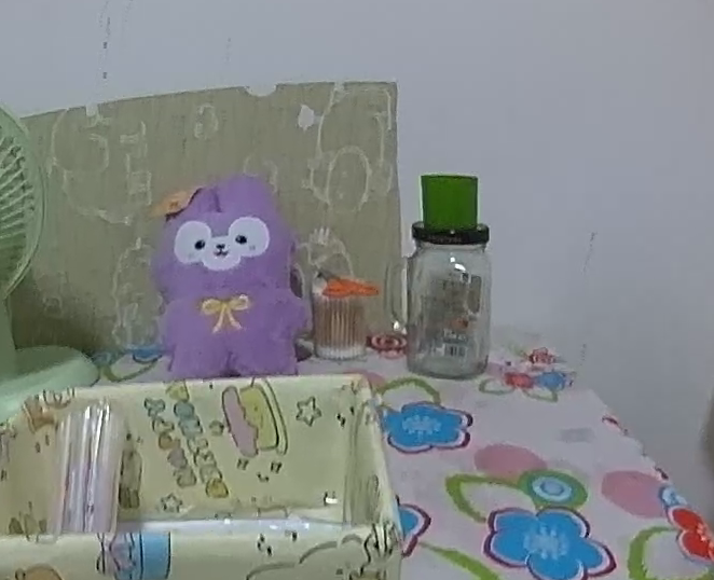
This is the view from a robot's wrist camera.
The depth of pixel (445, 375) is 619 millimeters.
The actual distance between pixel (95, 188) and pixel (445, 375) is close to 417 millimeters.
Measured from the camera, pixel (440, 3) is 677 millimeters away.
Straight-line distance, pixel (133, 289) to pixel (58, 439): 387 millimeters.
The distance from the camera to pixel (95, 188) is 685 millimeters.
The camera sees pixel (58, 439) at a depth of 346 millimeters.
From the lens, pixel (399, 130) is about 706 millimeters away.
